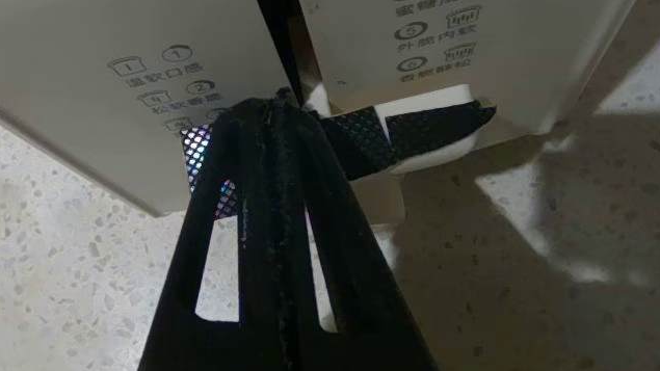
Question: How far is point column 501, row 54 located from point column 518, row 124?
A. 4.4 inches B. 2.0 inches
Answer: B.

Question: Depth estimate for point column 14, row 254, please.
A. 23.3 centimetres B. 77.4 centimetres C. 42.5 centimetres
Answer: A.

